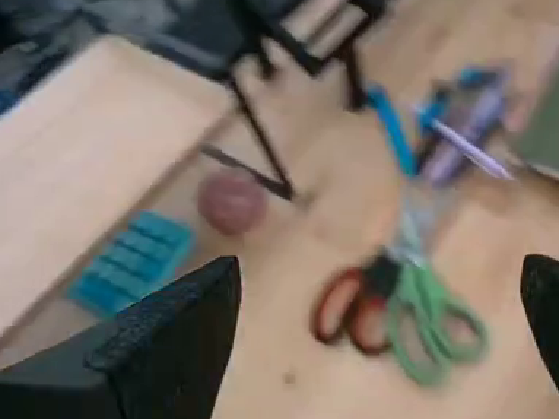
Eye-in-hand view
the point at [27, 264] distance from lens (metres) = 0.347
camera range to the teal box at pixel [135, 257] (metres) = 0.480
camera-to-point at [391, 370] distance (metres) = 0.376
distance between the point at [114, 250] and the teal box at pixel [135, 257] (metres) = 0.026
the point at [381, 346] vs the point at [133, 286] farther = point at [133, 286]
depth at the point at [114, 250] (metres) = 0.491
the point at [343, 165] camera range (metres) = 0.499
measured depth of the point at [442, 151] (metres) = 0.463
